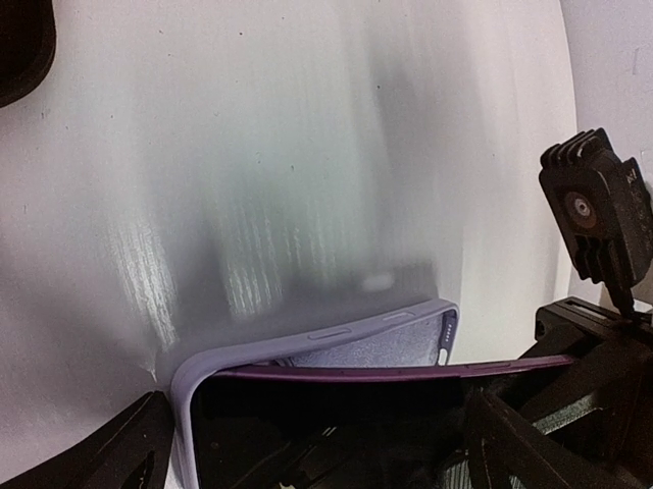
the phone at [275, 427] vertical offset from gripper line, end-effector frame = down: 0.5 cm
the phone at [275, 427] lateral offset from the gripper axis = left: 1.2 cm
